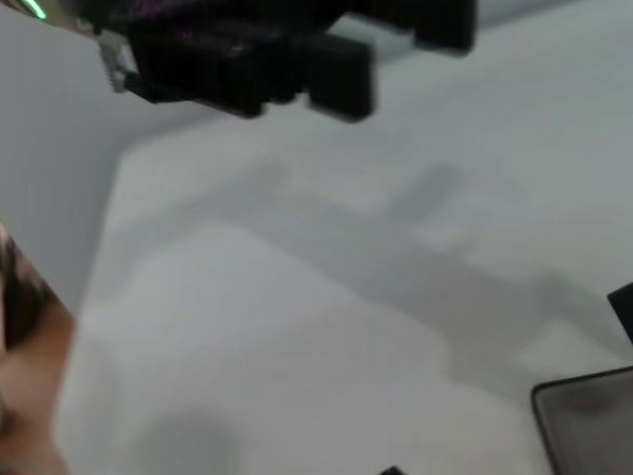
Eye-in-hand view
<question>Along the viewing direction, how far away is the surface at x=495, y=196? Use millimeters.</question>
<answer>approx. 495 mm</answer>
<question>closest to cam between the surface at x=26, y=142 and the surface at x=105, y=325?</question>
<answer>the surface at x=105, y=325</answer>
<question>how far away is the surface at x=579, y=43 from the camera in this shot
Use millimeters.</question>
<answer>approx. 641 mm</answer>
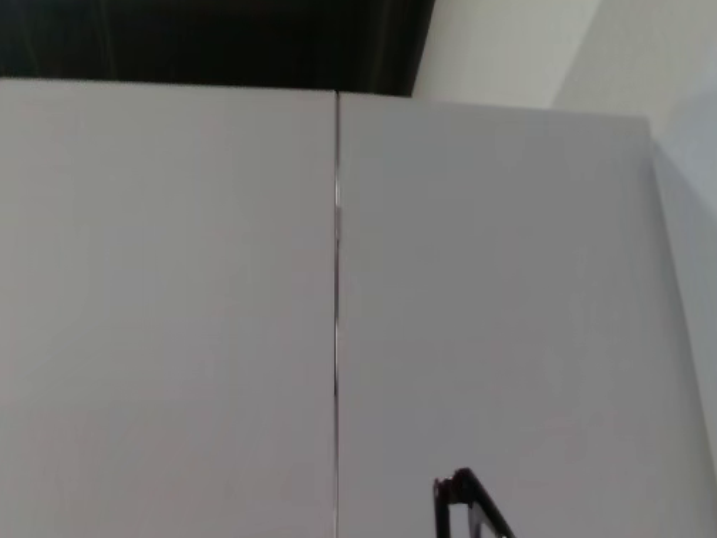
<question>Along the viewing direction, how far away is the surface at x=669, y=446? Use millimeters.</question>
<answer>approx. 811 mm</answer>
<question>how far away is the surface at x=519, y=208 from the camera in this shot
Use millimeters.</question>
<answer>approx. 903 mm</answer>
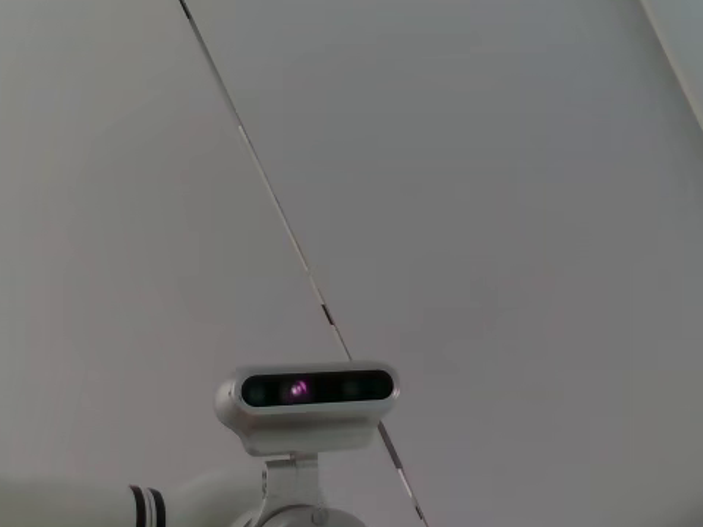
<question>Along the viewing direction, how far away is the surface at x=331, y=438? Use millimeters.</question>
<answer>approx. 439 mm</answer>
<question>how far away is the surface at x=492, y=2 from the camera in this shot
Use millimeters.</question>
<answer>approx. 760 mm</answer>
